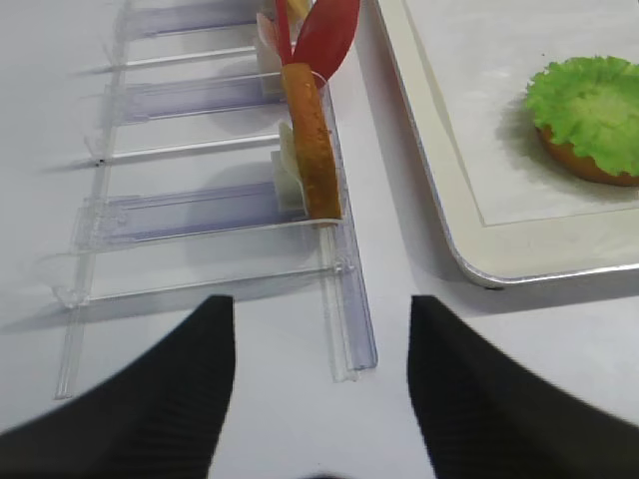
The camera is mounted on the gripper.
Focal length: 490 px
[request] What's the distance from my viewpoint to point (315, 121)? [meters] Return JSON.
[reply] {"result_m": 0.255}
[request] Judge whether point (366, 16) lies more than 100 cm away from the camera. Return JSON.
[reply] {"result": false}
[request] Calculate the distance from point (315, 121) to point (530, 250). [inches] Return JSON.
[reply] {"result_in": 6.4}
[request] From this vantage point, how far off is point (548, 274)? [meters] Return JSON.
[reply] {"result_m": 0.283}
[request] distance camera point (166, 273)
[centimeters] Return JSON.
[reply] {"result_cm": 31.7}
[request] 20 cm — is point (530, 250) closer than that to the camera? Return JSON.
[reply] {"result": false}
